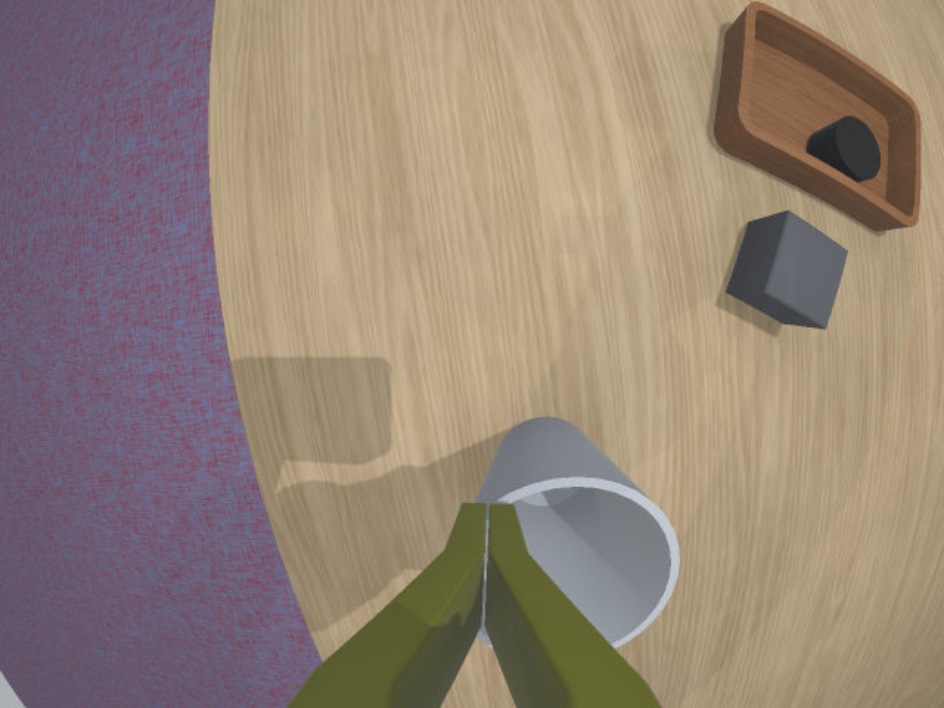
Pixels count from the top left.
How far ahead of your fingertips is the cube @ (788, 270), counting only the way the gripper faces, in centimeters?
6.0 centimeters

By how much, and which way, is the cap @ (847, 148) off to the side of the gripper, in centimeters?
19.2 centimeters right

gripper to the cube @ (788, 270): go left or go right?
right

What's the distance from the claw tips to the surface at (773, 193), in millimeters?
231 millimeters

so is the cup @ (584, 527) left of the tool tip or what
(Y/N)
N

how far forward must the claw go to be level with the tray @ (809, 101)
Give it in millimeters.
90 millimeters

